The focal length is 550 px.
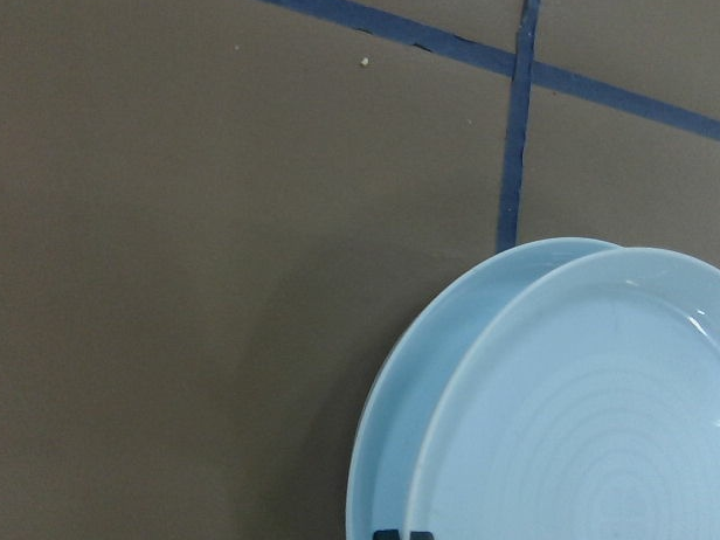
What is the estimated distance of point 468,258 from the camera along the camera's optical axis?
21.4cm

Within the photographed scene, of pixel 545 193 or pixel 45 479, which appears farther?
pixel 545 193

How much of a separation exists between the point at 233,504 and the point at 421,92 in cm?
16.0

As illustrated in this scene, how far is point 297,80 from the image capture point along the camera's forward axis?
19.1 cm

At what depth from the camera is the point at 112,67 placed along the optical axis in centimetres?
17.1

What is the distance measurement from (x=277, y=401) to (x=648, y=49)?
0.23 metres

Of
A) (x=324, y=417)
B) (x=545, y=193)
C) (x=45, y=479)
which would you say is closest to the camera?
(x=45, y=479)

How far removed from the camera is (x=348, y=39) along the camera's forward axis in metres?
0.20

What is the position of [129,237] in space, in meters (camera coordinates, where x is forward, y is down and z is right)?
(0.171, -0.010, -0.071)

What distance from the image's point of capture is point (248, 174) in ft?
0.61

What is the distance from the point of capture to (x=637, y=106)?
0.25m

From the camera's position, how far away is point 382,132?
0.665 feet

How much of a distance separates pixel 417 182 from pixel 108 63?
11.0 cm

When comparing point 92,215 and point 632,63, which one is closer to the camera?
point 92,215

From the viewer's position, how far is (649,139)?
25.0 cm

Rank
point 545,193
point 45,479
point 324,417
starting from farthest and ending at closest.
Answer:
point 545,193 > point 324,417 > point 45,479

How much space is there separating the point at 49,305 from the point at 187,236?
0.04 meters

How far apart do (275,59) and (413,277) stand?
9.1cm

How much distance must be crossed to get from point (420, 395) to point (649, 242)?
5.27 inches

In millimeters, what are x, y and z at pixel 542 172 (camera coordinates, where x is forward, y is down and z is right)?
(228, -40, 76)

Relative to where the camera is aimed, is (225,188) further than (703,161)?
No

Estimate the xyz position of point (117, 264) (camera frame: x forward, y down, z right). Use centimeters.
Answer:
(17.0, -0.2, -7.4)

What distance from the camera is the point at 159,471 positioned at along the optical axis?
6.78 inches
